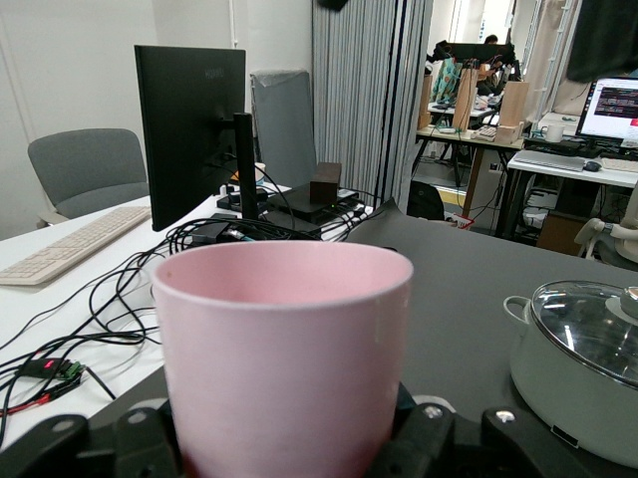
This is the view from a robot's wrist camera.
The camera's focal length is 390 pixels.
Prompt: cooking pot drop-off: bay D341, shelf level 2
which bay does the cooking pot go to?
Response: Bay D341

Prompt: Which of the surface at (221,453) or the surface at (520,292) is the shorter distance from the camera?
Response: surface at (221,453)

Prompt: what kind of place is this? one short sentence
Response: It looks like an office or lab workspace with desks and computers.

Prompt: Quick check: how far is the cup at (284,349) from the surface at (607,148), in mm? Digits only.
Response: 2652

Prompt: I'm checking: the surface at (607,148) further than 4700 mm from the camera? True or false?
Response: false

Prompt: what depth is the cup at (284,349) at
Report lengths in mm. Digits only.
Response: 80

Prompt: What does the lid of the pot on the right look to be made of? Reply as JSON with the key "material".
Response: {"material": "glass"}

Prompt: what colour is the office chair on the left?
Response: Grey

